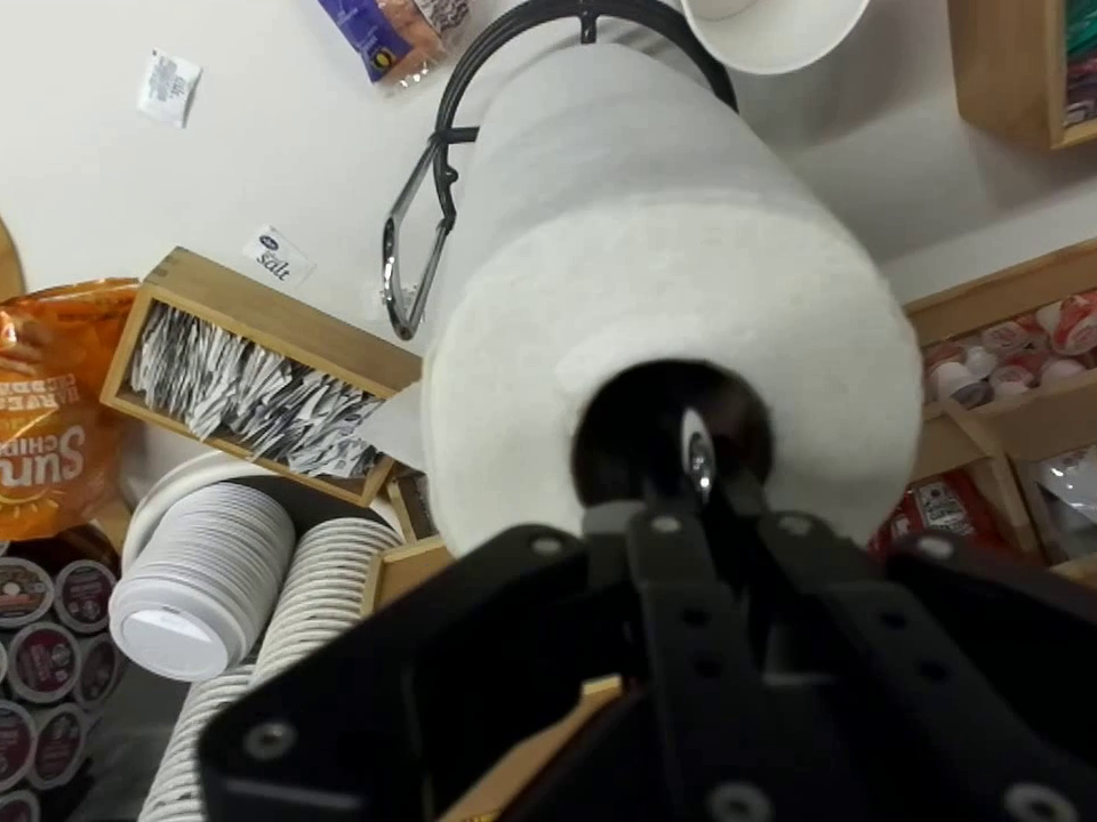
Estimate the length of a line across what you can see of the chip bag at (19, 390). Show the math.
Real span ≈ 14.7 cm
Edge pixels: (8, 300), (37, 538)
Span in pixels = sqrt((37 - 8)^2 + (538 - 300)^2) = 240 px
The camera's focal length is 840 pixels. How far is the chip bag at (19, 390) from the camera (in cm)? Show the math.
Distance from the camera = focal length * real span / span in pixels = 840 * 14.7 / 240 = 51.5 cm
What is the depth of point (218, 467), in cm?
56.9
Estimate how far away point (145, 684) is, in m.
0.71
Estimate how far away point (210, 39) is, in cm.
46.3
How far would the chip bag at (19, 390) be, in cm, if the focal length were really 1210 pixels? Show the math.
Distance from the camera = focal length * real span / span in pixels = 1210 * 14.7 / 240 = 74.1 cm
